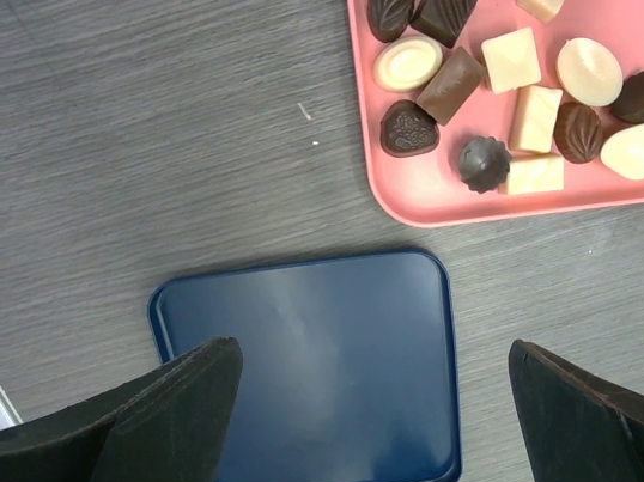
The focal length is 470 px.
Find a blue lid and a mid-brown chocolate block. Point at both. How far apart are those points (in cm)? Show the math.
Blue lid: pixel (344, 419), depth ~ 32.8 cm
Mid-brown chocolate block: pixel (461, 74), depth ~ 24.2 cm
Gap across the image ~ 21.3 cm
Depth gap = 32.8 - 24.2 = 8.6 cm
Straight-line distance = sqrt(gap across the image**2 + depth gap**2) = sqrt(21.3**2 + 8.6**2) = 23.0 cm
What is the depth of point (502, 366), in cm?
32.2
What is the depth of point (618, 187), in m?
0.28
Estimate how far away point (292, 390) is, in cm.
31.8
